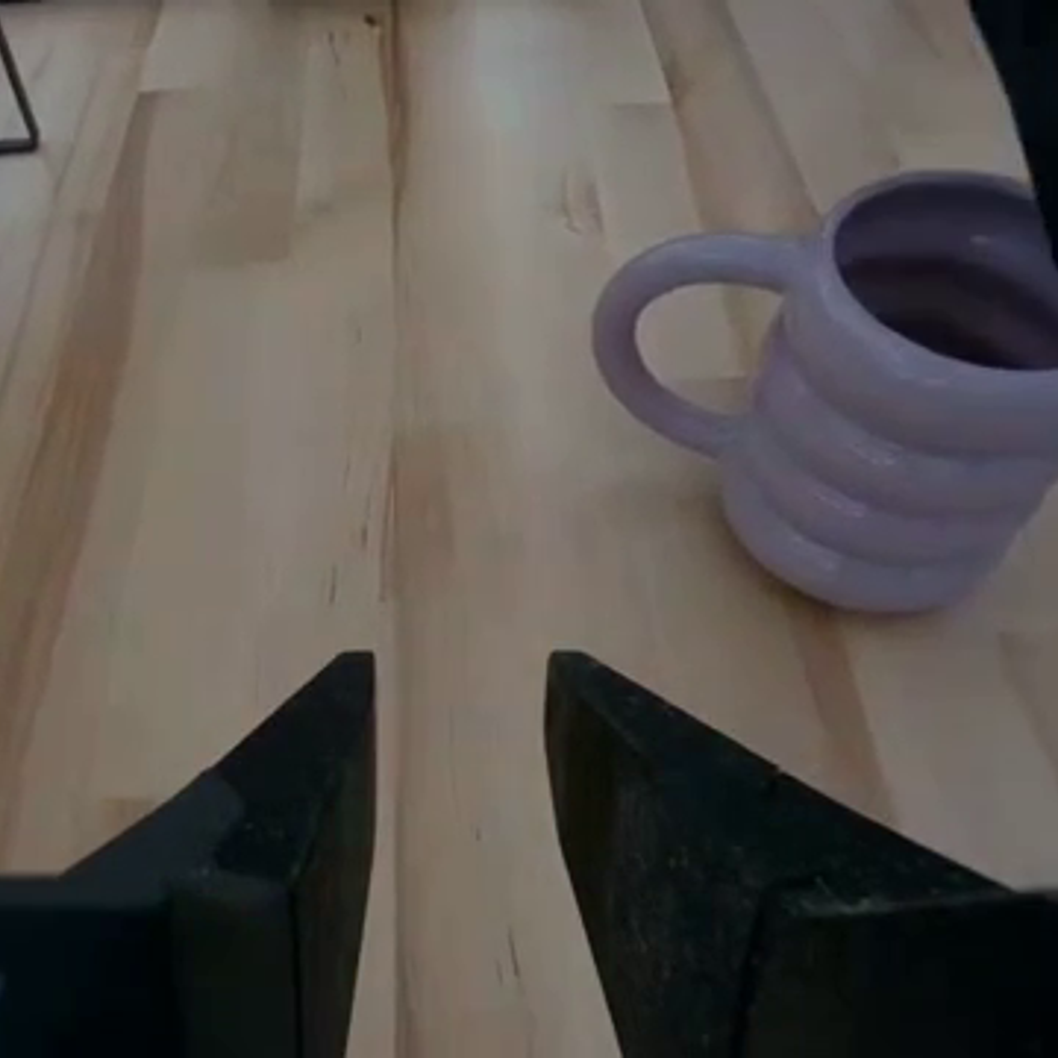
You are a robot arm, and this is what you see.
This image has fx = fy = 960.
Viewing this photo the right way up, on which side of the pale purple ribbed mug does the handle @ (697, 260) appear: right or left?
left

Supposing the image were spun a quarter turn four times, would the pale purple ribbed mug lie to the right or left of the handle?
right

